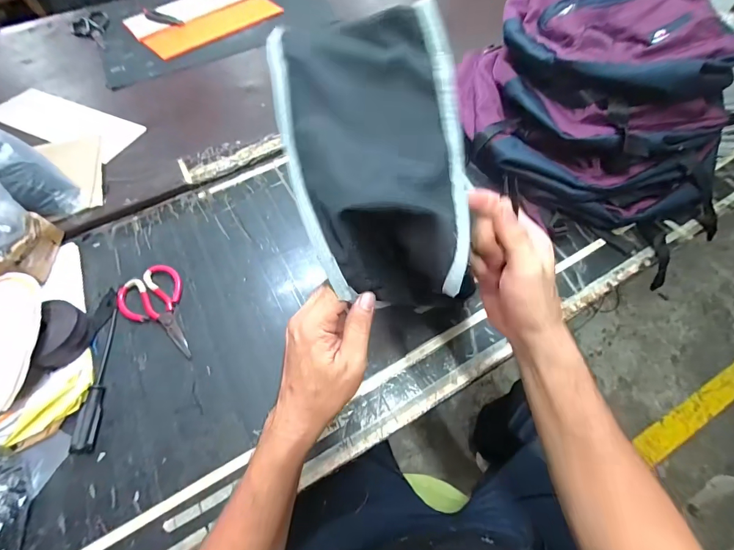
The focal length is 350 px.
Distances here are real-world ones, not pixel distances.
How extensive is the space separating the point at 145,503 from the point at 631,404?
1.375 meters

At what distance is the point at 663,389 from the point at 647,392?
4.8 centimetres

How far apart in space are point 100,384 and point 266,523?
391 mm

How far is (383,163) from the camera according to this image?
30.0cm

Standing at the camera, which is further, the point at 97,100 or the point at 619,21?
the point at 97,100

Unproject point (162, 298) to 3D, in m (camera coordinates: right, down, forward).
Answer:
(-0.345, 0.040, 0.592)

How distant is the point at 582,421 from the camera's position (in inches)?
12.05

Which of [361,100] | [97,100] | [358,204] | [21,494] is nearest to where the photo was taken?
[358,204]

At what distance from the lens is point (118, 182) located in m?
0.722

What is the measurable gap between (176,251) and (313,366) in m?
0.489

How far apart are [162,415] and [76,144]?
66.1cm

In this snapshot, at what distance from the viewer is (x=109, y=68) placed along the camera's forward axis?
36.06 inches

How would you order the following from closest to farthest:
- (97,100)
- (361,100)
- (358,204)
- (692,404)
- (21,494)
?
1. (358,204)
2. (361,100)
3. (21,494)
4. (97,100)
5. (692,404)

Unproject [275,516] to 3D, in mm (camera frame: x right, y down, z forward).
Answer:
(-78, 204, 301)

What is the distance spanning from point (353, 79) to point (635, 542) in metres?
0.465

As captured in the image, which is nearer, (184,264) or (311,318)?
(311,318)

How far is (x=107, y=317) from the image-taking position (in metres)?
0.584

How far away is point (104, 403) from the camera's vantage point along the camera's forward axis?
51.2cm

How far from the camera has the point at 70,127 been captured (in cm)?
80.0

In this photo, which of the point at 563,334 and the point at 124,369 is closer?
the point at 563,334

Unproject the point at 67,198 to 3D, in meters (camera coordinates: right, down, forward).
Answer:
(-0.574, -0.147, 0.668)

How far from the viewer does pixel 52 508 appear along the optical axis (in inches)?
18.07

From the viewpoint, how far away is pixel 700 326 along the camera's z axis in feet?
4.175
